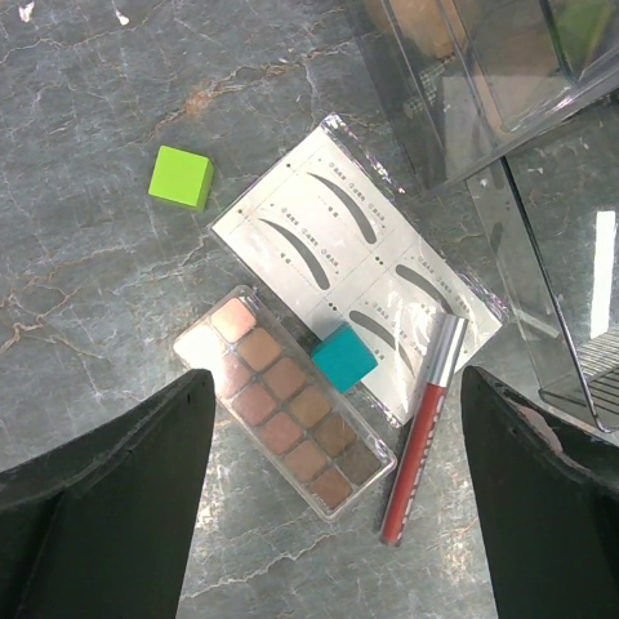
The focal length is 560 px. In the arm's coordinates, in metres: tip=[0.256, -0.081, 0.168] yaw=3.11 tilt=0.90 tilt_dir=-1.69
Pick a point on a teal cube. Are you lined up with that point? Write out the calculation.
Teal cube: at (343, 357)
Where the gripper would land if lowered vertically: (309, 350)
Gap right in the picture ≈ 0.016 m
Gap up in the picture ≈ -0.003 m
Picture right, in the arm's axes = (cos(yaw), sin(yaw)) = (cos(3.11), sin(3.11)) = (-1.000, 0.032)
Picture up, in the arm's axes = (-sin(yaw), cos(yaw)) = (-0.032, -1.000)
Move = gap right · picture right + gap up · picture up = 0.016 · (-1.000, 0.032) + (-0.003) · (-0.032, -1.000) = (-0.016, 0.004) m
New position = tip + move = (0.256, -0.081) + (-0.016, 0.004) = (0.240, -0.077) m
Length of the move = √((-0.016)² + 0.004²) = 0.016 m
Lined up (within 0.02 m)? 0.016 < 0.02, so yes
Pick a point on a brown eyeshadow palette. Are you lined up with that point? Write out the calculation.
Brown eyeshadow palette: at (312, 435)
Where the gripper would land if lowered vertically: (309, 350)
Gap right in the picture ≈ 0.001 m
Gap up in the picture ≈ -0.047 m
Picture right, in the arm's axes = (cos(yaw), sin(yaw)) = (cos(3.11), sin(3.11)) = (-1.000, 0.032)
Picture up, in the arm's axes = (-sin(yaw), cos(yaw)) = (-0.032, -1.000)
Move = gap right · picture right + gap up · picture up = 0.001 · (-1.000, 0.032) + (-0.047) · (-0.032, -1.000) = (0.001, 0.047) m
New position = tip + move = (0.256, -0.081) + (0.001, 0.047) = (0.257, -0.034) m
Length of the move = √(0.001² + 0.047²) = 0.047 m
Lined up (within 0.02 m)? 0.047 ≥ 0.02, so no
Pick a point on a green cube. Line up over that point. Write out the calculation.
Green cube: at (183, 168)
Where the gripper would land if lowered vertically: (309, 350)
Gap right in the picture ≈ -0.062 m
Gap up in the picture ≈ 0.091 m
Picture right, in the arm's axes = (cos(yaw), sin(yaw)) = (cos(3.11), sin(3.11)) = (-1.000, 0.032)
Picture up, in the arm's axes = (-sin(yaw), cos(yaw)) = (-0.032, -1.000)
Move = gap right · picture right + gap up · picture up = -0.062 · (-1.000, 0.032) + 0.091 · (-0.032, -1.000) = (0.059, -0.093) m
New position = tip + move = (0.256, -0.081) + (0.059, -0.093) = (0.315, -0.174) m
Length of the move = √(0.059² + (-0.093)²) = 0.110 m
Lined up already (within 0.02 m)? 0.110 ≥ 0.02, so no
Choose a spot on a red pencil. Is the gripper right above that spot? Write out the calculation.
Red pencil: at (445, 344)
Where the gripper would land if lowered vertically: (309, 350)
Gap right in the picture ≈ 0.074 m
Gap up in the picture ≈ 0.001 m
Picture right, in the arm's axes = (cos(yaw), sin(yaw)) = (cos(3.11), sin(3.11)) = (-1.000, 0.032)
Picture up, in the arm's axes = (-sin(yaw), cos(yaw)) = (-0.032, -1.000)
Move = gap right · picture right + gap up · picture up = 0.074 · (-1.000, 0.032) + 0.001 · (-0.032, -1.000) = (-0.074, 0.001) m
New position = tip + move = (0.256, -0.081) + (-0.074, 0.001) = (0.182, -0.080) m
Length of the move = √((-0.074)² + 0.001²) = 0.074 m
Lined up (within 0.02 m)? 0.074 ≥ 0.02, so no
